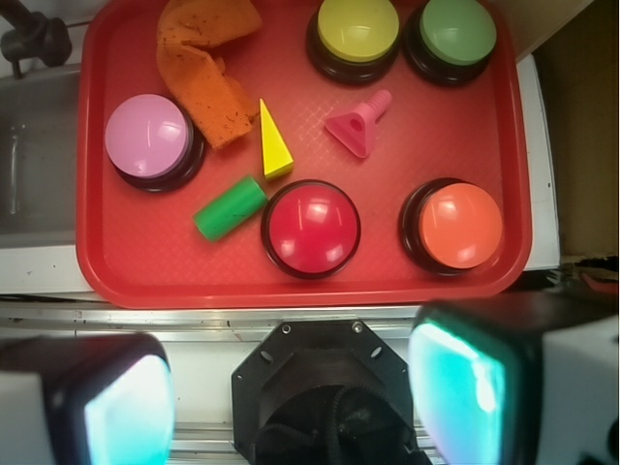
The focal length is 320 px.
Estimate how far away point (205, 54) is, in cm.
24.9
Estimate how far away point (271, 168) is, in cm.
25.7
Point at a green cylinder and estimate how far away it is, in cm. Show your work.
Position in the image: (230, 207)
Endpoints: (200, 231), (260, 187)
Span in pixels = √((260 - 200)² + (231 - 187)²) = 74 px
Actual span ≈ 6.1 cm
Depth = focal length · actual span / span in pixels = 320 · 6.1 / 74 = 26.4 cm
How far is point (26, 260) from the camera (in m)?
0.289
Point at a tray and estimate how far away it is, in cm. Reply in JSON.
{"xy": [98, 263], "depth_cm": 27.9}
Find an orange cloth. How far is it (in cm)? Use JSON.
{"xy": [204, 78], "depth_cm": 25.6}
